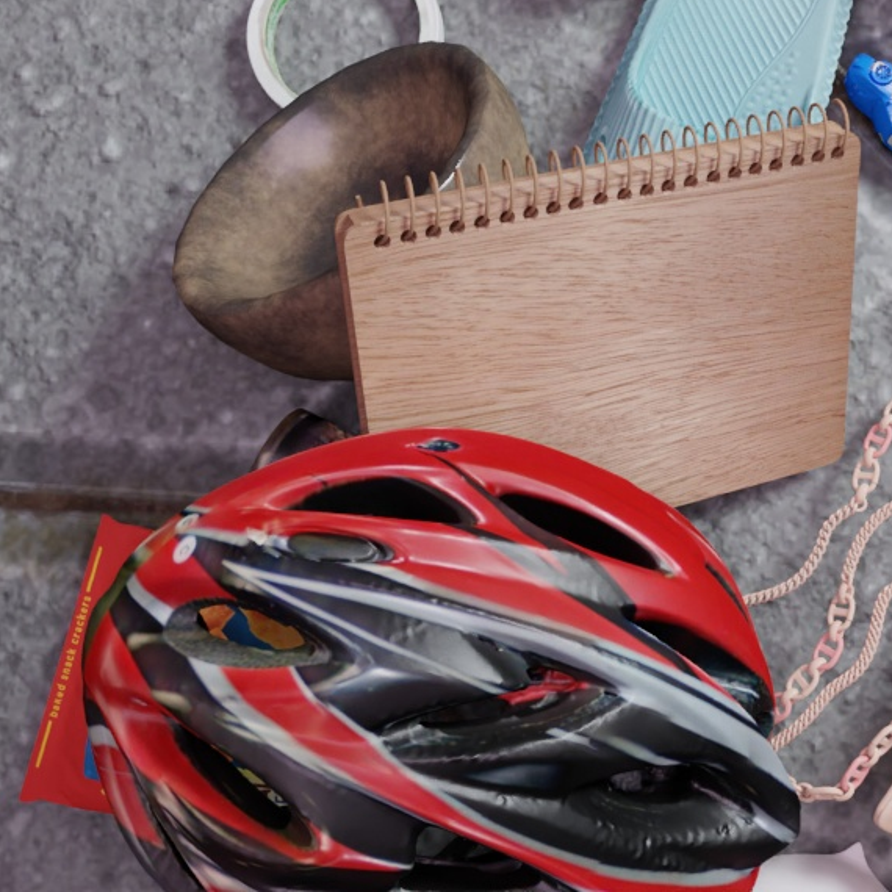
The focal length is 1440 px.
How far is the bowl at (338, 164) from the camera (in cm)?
62.0
